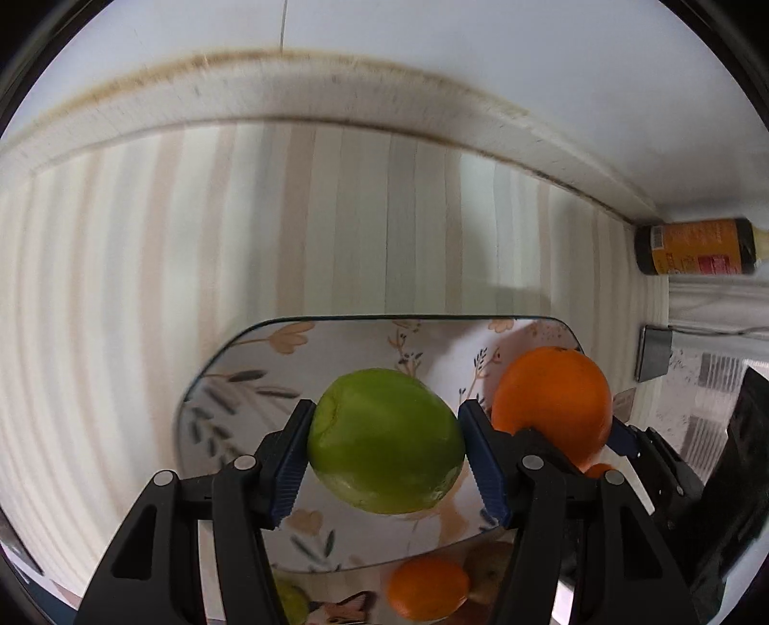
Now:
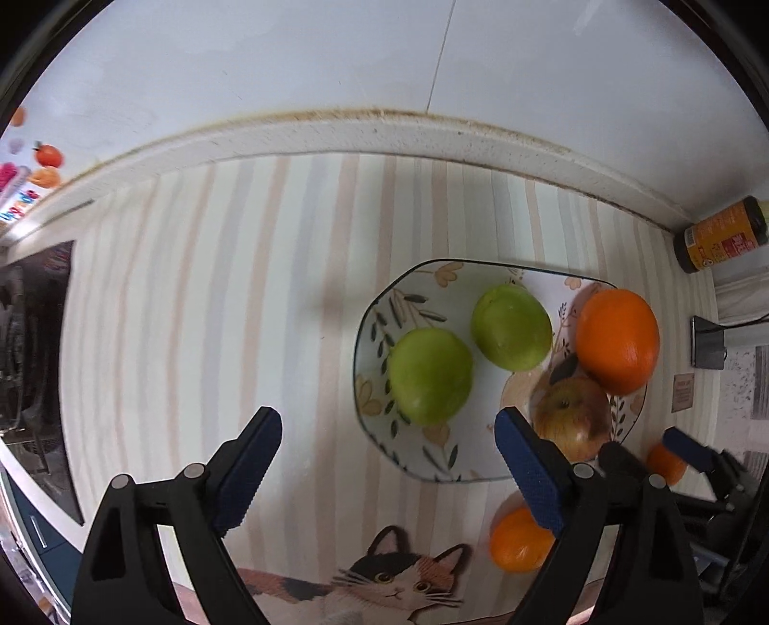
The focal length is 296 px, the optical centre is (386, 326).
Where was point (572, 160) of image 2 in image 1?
[526, 129]
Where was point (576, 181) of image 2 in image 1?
[525, 156]
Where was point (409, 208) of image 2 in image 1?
[245, 212]
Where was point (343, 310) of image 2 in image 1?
[166, 384]
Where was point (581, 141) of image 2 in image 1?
[548, 104]
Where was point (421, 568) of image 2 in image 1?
[327, 610]
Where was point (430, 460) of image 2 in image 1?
[303, 550]
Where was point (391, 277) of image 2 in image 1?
[219, 332]
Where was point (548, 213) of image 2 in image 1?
[475, 202]
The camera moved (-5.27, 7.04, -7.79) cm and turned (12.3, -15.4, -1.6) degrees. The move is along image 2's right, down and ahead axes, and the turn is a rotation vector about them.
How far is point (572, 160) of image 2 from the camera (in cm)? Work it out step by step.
Match in image 1: (526, 129)
Lens distortion: too large to triangulate
Estimated depth ≈ 21.1 cm
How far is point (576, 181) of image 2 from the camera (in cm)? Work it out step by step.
Match in image 1: (525, 156)
Lens distortion: too large to triangulate
Estimated depth ≈ 23.9 cm
